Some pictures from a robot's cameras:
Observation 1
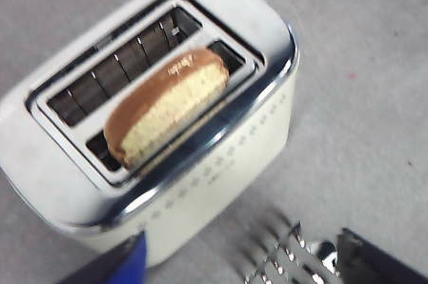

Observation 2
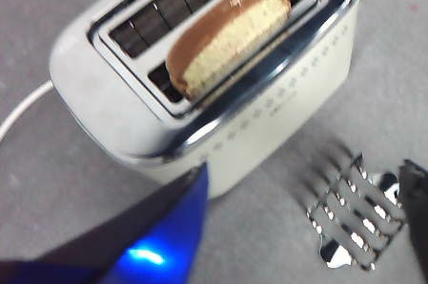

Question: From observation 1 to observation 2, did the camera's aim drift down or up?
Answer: Down.

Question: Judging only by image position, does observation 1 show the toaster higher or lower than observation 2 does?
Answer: Lower.

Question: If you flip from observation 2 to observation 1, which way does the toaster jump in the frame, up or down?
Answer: Down.

